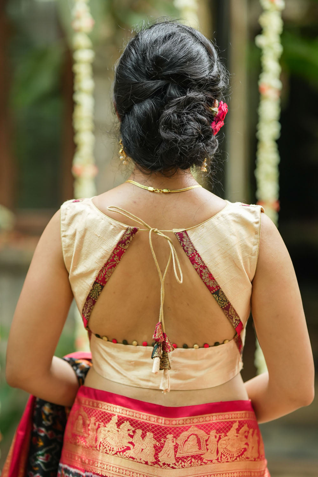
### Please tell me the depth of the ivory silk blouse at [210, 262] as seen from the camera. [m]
Roughly 1.276 m from the viewpoint.

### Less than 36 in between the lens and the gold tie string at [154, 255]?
no

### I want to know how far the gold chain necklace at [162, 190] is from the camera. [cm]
Approximately 127.2 cm.

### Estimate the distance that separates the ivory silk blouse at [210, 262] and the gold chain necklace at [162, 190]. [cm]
Around 14.8 cm.

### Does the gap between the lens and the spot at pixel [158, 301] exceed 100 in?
no

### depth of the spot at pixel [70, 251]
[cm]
About 130.4 cm.

